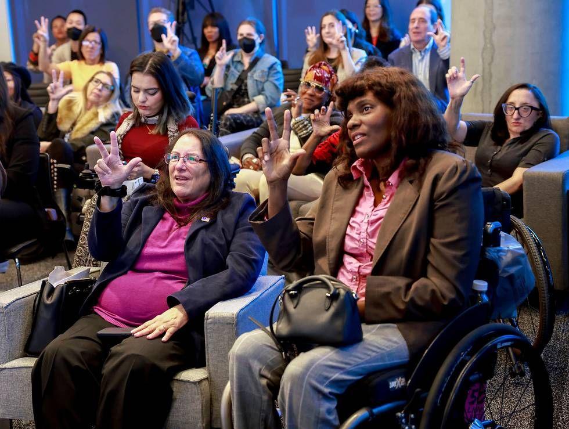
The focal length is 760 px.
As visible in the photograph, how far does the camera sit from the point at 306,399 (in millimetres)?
1852

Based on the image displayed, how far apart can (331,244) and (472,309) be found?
45cm

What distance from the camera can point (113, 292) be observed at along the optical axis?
2586 millimetres

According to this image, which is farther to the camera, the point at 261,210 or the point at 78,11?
the point at 78,11

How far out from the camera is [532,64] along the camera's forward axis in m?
4.65

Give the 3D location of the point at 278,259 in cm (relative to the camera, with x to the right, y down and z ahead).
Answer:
(-2, 13, 226)

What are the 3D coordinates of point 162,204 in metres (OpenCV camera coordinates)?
(-0.44, -0.04, 2.73)

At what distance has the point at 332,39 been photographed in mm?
5652

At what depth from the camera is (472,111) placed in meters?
4.94

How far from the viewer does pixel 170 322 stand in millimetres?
2404

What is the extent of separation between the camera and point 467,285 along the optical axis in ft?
6.60

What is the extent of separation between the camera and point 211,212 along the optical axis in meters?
2.65

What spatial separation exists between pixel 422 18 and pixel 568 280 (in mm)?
2357

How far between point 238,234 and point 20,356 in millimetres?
841

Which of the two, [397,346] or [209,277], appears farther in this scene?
[209,277]

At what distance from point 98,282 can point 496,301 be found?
1.32m

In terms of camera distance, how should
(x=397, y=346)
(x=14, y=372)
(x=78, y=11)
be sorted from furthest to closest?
(x=78, y=11) > (x=14, y=372) > (x=397, y=346)

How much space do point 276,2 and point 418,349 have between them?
314 inches

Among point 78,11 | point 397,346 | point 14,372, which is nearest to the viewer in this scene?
point 397,346

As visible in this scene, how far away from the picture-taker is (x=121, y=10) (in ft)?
31.7

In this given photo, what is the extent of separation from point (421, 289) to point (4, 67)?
176 inches

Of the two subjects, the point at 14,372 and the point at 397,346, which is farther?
the point at 14,372

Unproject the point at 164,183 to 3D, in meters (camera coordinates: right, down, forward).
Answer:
(-0.44, -0.11, 2.78)
